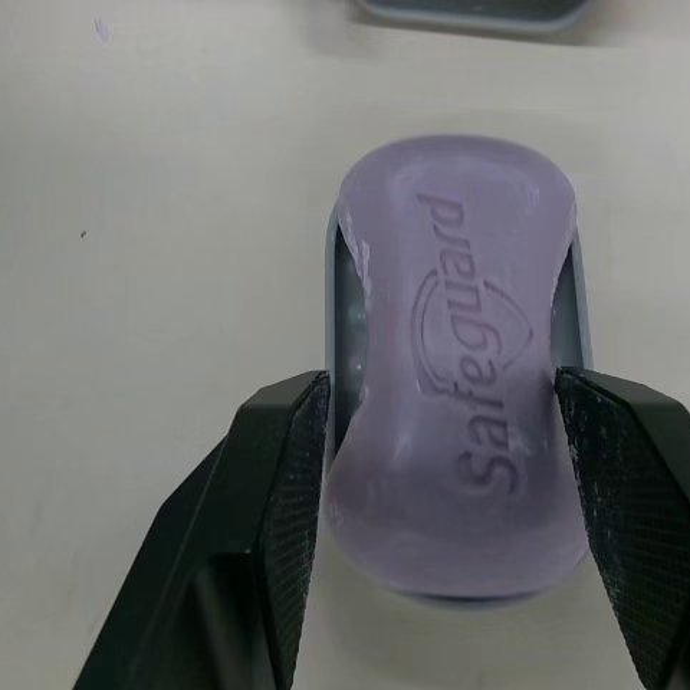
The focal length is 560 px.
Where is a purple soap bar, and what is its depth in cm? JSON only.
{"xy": [452, 495], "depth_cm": 8.9}
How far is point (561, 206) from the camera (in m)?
0.109
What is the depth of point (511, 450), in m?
0.092
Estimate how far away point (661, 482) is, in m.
0.064
